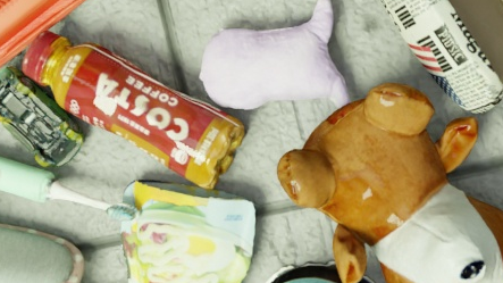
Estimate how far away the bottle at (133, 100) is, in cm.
79.4
